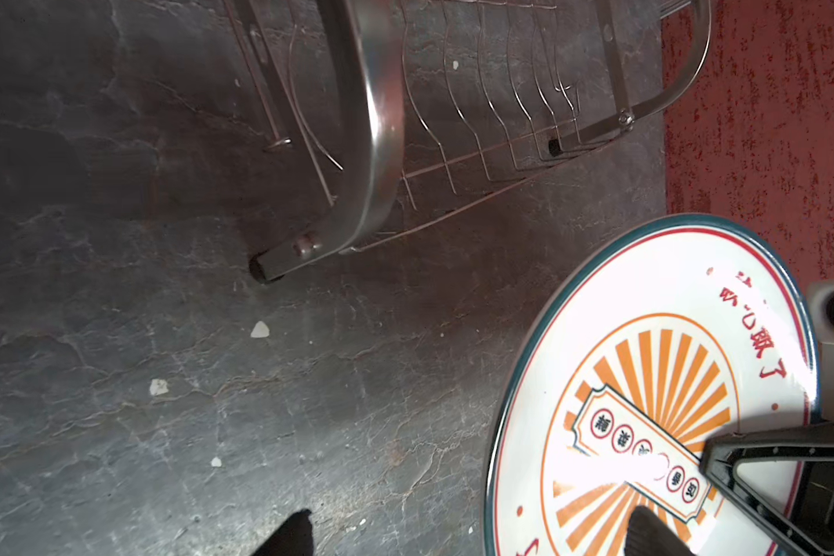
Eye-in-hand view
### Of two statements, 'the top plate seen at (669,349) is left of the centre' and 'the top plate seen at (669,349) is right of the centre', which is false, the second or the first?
the first

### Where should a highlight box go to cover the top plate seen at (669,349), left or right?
right

